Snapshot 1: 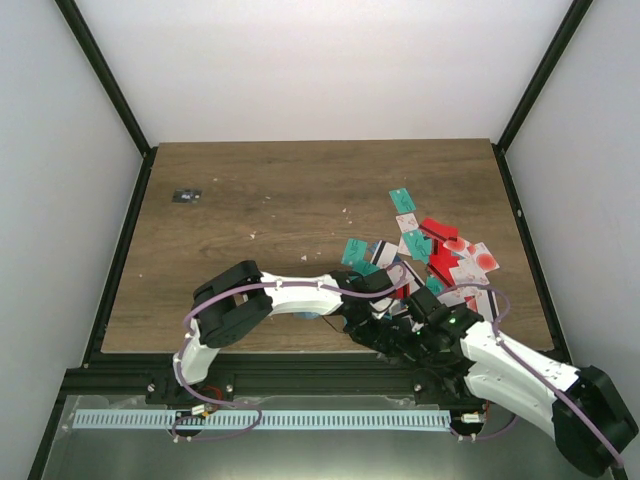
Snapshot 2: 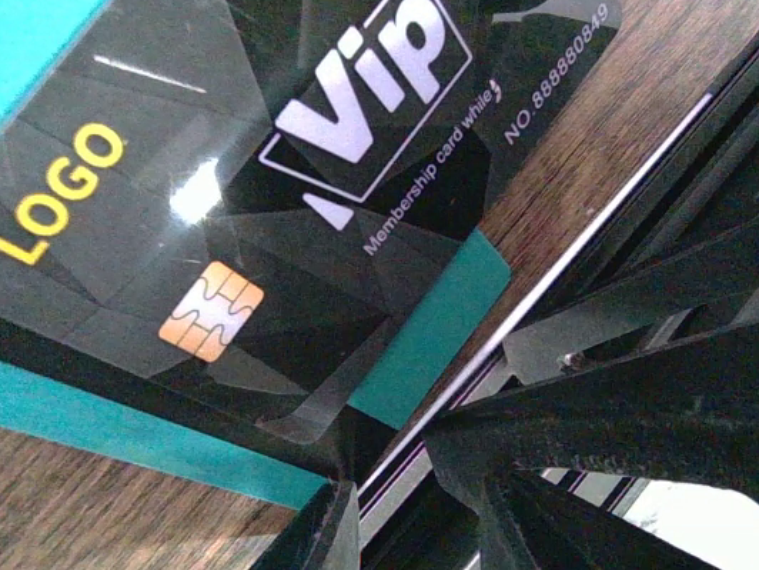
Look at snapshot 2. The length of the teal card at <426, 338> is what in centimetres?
Approximately 3.4 centimetres
